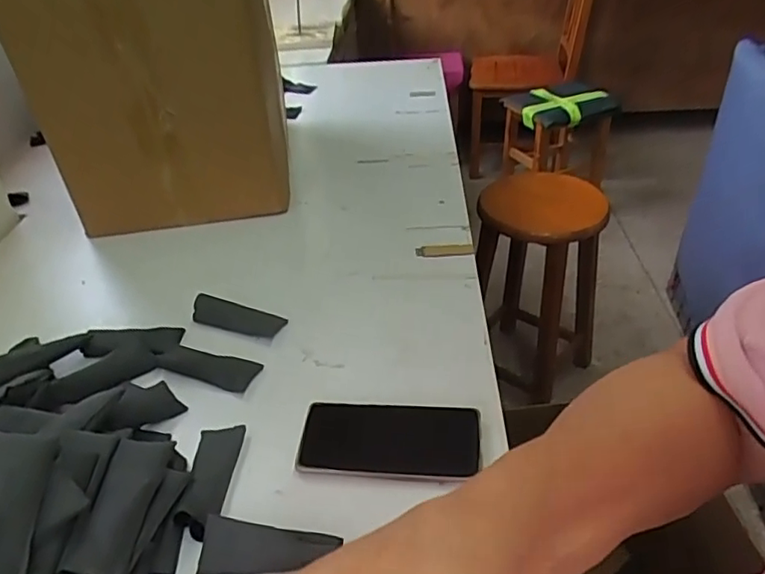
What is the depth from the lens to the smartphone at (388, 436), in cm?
50.7
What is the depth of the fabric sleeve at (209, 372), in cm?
59.4
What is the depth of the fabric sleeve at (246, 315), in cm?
65.3
